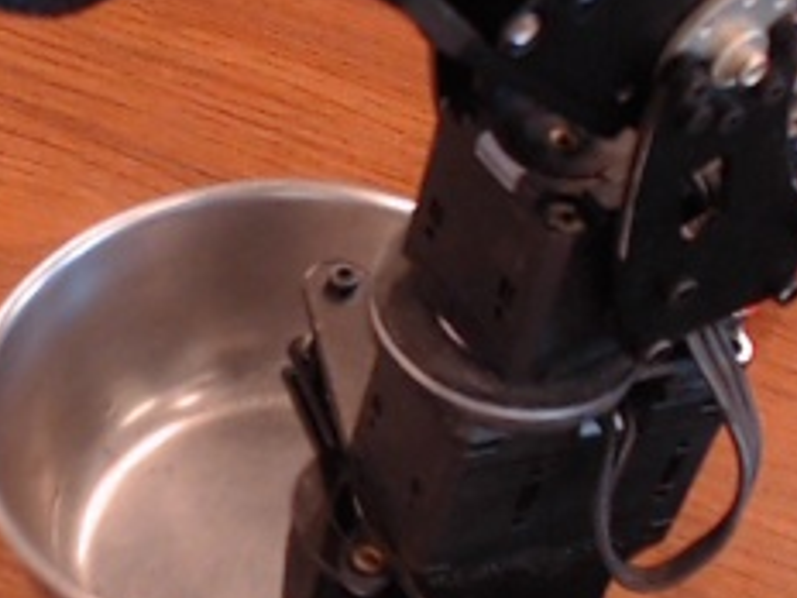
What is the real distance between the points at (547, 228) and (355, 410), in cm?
8.1
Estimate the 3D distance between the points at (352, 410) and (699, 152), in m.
0.103
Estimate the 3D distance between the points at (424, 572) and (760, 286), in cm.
6.9
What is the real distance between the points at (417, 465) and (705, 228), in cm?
6.4
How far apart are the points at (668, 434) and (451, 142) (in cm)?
6.3
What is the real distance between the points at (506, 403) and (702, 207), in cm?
3.6
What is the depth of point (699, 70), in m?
0.228
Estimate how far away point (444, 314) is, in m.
0.285
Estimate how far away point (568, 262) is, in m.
0.261
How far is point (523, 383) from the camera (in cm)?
27.9
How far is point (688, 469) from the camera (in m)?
0.314
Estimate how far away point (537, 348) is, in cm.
27.3
